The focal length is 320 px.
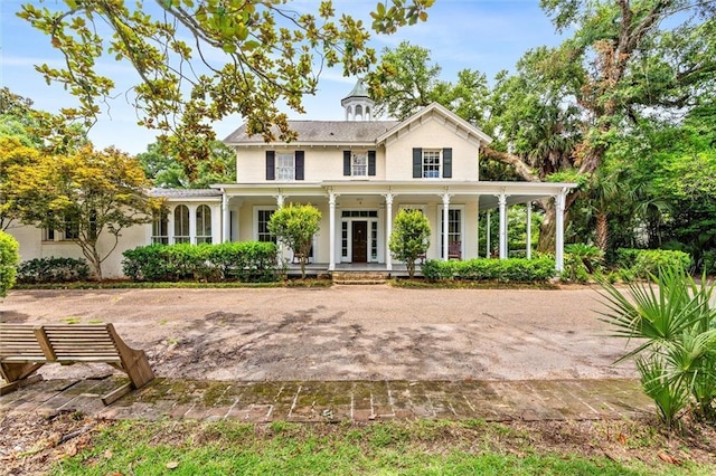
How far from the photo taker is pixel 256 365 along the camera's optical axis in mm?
4211

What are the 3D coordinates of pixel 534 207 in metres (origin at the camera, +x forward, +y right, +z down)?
(21.94, 11.98, -2.09)

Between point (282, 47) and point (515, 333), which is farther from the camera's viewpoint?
point (515, 333)

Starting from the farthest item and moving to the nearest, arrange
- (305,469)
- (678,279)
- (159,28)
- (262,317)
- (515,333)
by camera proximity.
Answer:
(262,317) → (515,333) → (159,28) → (678,279) → (305,469)

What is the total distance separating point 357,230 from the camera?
49.0 ft

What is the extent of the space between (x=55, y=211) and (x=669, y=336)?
14.9 m

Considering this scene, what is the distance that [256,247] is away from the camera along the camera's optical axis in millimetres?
11523

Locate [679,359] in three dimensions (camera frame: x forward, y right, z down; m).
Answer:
(2.54, 2.53, 0.96)

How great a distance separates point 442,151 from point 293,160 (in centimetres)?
670

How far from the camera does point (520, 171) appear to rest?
1764 cm

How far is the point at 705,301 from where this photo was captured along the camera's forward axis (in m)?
2.44

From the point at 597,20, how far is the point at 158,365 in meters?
20.4

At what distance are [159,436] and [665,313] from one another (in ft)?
13.6

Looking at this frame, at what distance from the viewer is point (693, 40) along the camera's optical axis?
43.4 feet

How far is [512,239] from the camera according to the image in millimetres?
21406

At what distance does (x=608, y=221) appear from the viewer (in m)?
15.1

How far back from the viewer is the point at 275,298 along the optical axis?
29.7ft

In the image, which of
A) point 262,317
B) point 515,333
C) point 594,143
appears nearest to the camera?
point 515,333

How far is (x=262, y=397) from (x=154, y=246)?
1095 cm

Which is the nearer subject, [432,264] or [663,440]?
[663,440]

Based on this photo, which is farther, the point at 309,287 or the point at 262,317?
the point at 309,287

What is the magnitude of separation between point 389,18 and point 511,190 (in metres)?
11.0

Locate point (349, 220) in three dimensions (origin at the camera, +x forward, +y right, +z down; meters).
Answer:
(14.75, -0.38, -0.79)
